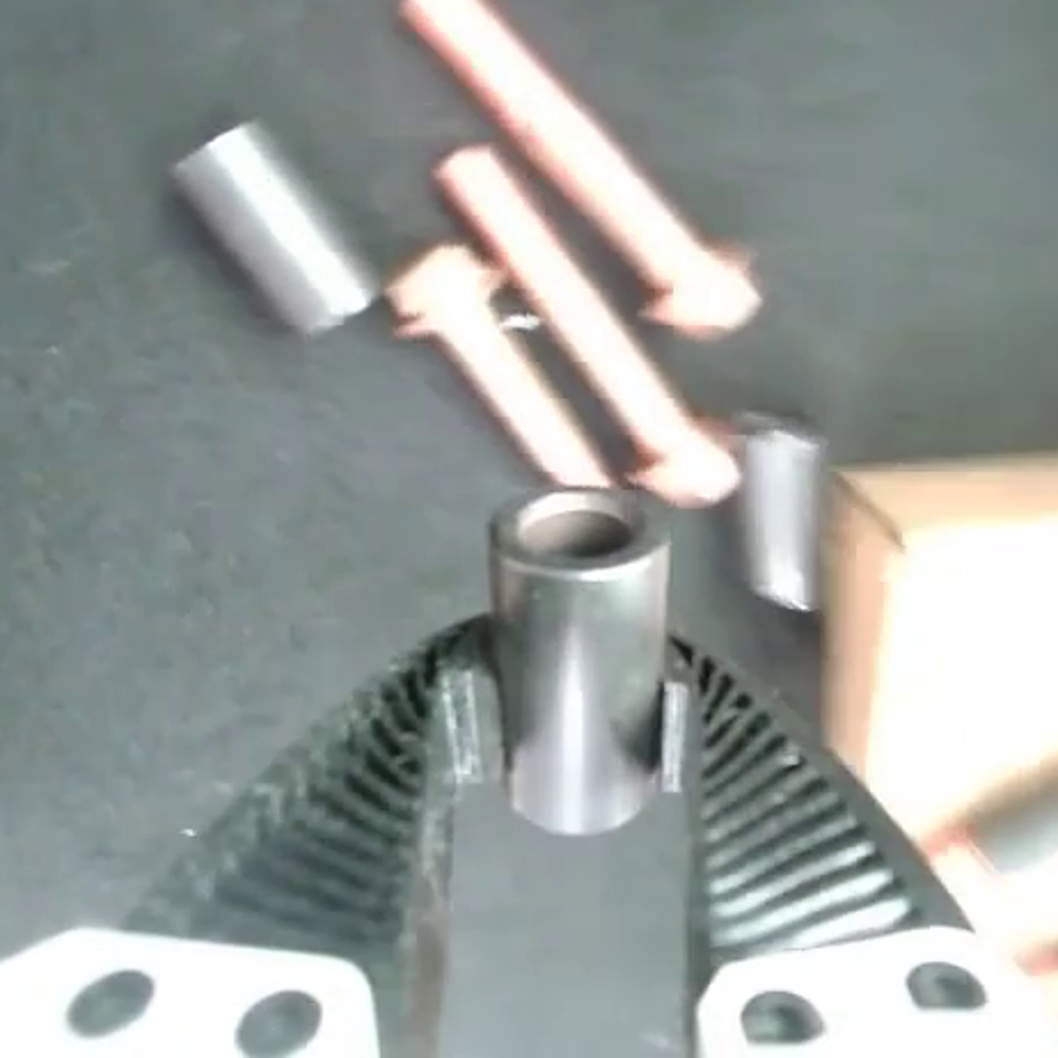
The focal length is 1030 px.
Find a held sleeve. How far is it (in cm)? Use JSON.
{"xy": [582, 624], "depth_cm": 10.9}
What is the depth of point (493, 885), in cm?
25.1
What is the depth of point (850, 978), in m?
0.08
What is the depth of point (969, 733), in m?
0.24
